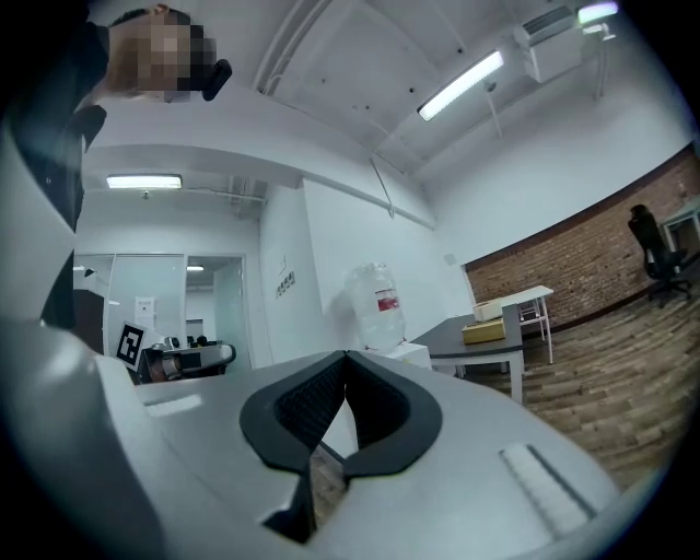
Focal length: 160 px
Point to the yellow-brown box, then give the depth in m. Write 'unknown' for anything that's not in the picture.
<483, 331>, 0.69 m
